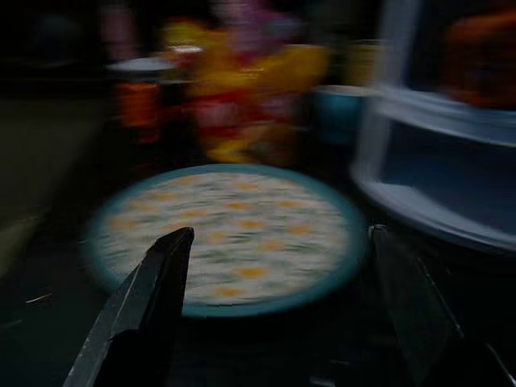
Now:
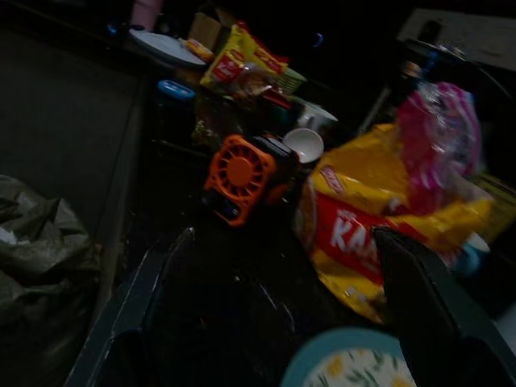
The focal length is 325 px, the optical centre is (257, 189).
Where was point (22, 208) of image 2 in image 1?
hidden
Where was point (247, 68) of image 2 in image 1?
[199, 50]
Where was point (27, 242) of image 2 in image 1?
hidden
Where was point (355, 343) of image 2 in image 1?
[213, 172]
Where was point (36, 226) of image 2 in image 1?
hidden
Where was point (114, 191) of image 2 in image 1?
hidden
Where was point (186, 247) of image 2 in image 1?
on the gripper
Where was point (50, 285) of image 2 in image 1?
hidden
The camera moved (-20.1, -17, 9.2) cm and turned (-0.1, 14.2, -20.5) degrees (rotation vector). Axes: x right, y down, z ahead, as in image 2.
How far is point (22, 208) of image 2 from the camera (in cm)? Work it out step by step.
In image 1: hidden, so can't triangulate
Depth by eye ≈ 82.2 cm
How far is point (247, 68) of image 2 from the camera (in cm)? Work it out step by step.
In image 1: (199, 50)
Lens distortion: small
Without the rotation = (199, 50) rotated by (0.1, -14.2, 20.5) degrees = (170, 14)
Disparity in x = 170 - 247 = -77 px
Pixels from centre = 170 - 257 = -87 px
Depth = (focal length × move right - pixels from centre × move ahead) / disparity = (325 × (-20.1) - (-87) × 9.2) / (-77) = (-6532.5 - (-800.4)) / (-77) = -5732.1 / (-77) = 74.4 cm
